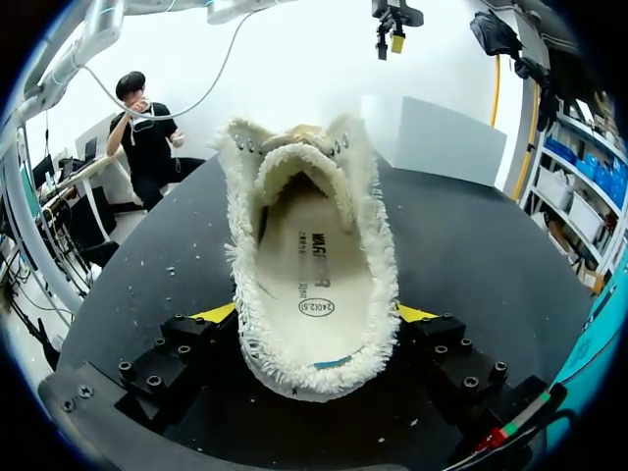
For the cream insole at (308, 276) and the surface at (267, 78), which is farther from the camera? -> surface at (267, 78)
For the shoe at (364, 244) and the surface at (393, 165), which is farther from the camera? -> surface at (393, 165)
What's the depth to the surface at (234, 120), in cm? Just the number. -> 10.6
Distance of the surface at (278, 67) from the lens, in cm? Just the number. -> 108.4
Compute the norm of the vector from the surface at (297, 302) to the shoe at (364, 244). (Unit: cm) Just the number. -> 4.3
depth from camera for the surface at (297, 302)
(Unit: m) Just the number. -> 0.099
